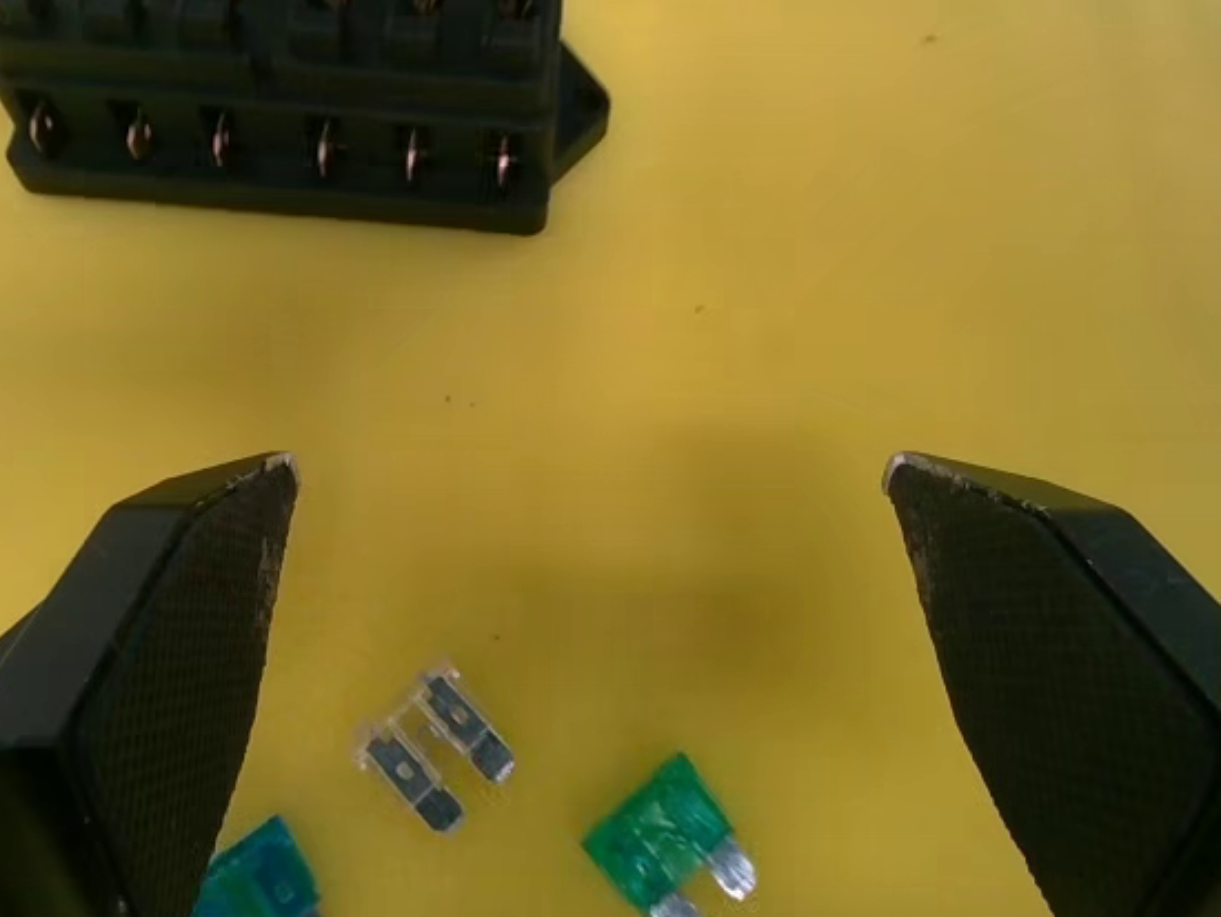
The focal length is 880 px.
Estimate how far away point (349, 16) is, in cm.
12.9
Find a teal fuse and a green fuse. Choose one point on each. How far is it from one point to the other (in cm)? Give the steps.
Teal fuse: at (256, 893), depth ≈ 10.2 cm
Green fuse: at (671, 831), depth ≈ 10.7 cm
Offset across the image ≈ 5.0 cm
Depth offset = 10.7 − 10.2 = 0.5 cm
Distance = √(offset across the image² + depth offset²) = √(5.0² + 0.5²) = 5.0 cm
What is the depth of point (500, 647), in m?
0.119
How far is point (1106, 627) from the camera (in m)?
0.066
